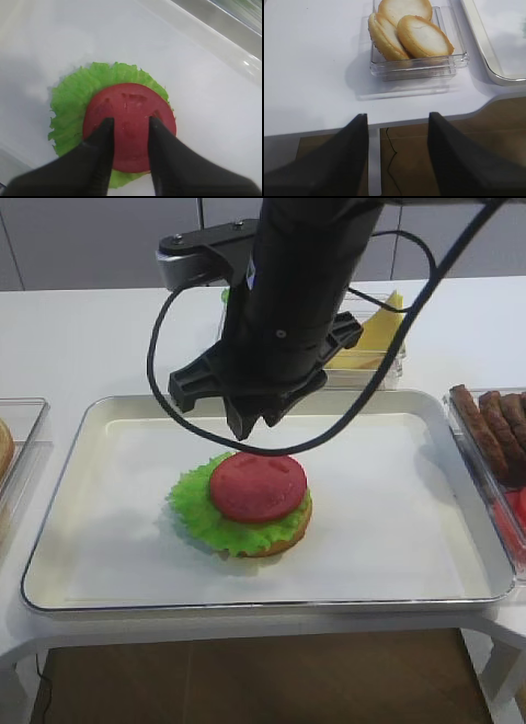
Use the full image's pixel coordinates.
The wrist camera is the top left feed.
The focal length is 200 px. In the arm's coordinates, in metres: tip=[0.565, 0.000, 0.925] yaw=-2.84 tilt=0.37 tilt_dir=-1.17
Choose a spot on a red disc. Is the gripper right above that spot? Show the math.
Red disc: at (129, 106)
Going straight down, the gripper lands at: (133, 119)
Error right in the image ≈ -0.004 m
Error up in the image ≈ 0.012 m
Image right, in the arm's axes = (cos(yaw), sin(yaw)) = (cos(-2.84), sin(-2.84)) = (-0.955, -0.297)
Image up, in the arm's axes = (-sin(yaw), cos(yaw)) = (0.297, -0.955)
Move = error right * image right + error up * image up = -0.004 * (-0.955, -0.297) + 0.012 * (0.297, -0.955) = (0.007, -0.010) m
New position = tip + move = (0.565, 0.000) + (0.007, -0.010) = (0.572, -0.010) m
Distance to move = sqrt(0.007^2 + (-0.010)^2) = 0.012 m
Lined up (within 0.02 m)? 0.012 < 0.02, so yes
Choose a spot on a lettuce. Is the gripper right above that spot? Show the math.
Lettuce: at (67, 103)
Going straight down, the gripper lands at: (133, 119)
Error right in the image ≈ -0.063 m
Error up in the image ≈ 0.013 m
Image right, in the arm's axes = (cos(yaw), sin(yaw)) = (cos(-2.84), sin(-2.84)) = (-0.955, -0.297)
Image up, in the arm's axes = (-sin(yaw), cos(yaw)) = (0.297, -0.955)
Move = error right * image right + error up * image up = -0.063 * (-0.955, -0.297) + 0.013 * (0.297, -0.955) = (0.064, 0.006) m
New position = tip + move = (0.565, 0.000) + (0.064, 0.006) = (0.629, 0.006) m
Distance to move = sqrt(0.064^2 + 0.006^2) = 0.064 m
Lined up (within 0.02 m)? 0.064 >= 0.02, so no
